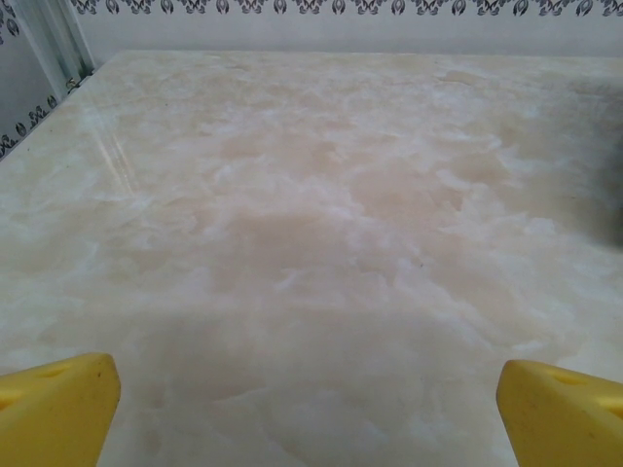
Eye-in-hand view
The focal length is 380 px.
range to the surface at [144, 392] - 16.5cm
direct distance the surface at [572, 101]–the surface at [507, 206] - 16.8cm
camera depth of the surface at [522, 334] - 17.9cm
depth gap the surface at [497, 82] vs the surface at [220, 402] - 19.4cm
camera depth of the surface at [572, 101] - 32.7cm
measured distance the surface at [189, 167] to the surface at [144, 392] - 16.2cm
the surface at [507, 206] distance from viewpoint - 23.9cm
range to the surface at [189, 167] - 27.5cm
